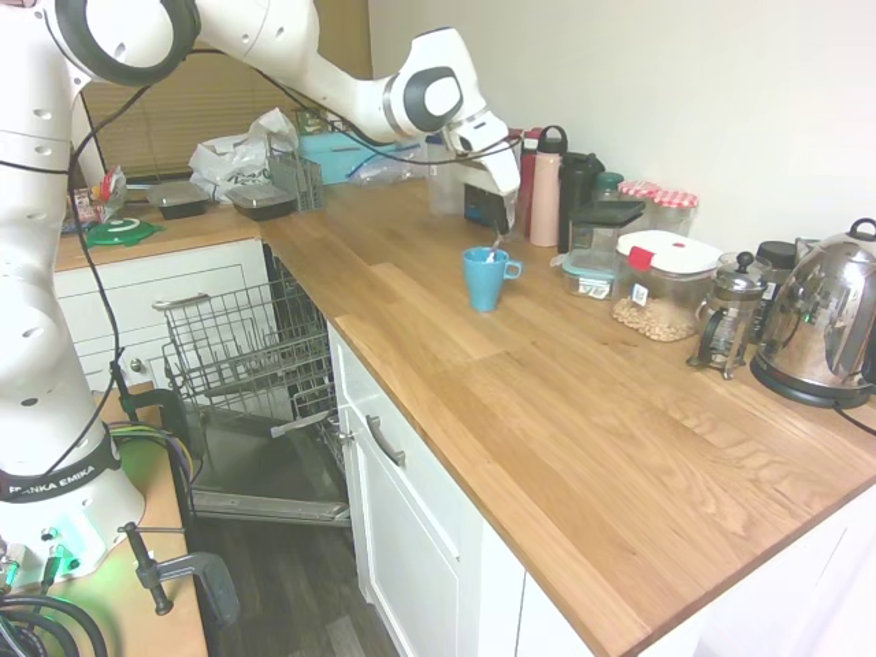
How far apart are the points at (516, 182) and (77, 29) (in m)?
0.578
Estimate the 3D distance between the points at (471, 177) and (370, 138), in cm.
18.7
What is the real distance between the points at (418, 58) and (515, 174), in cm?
22.1
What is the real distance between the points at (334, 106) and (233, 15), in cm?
23.4
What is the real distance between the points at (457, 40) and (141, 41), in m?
0.459
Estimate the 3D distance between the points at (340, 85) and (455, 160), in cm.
25.5
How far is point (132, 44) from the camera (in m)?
0.488
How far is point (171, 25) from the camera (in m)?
0.506
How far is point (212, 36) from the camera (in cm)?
59.5
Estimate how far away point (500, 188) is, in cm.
84.1
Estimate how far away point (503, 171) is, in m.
0.832
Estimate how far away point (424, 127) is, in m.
0.779
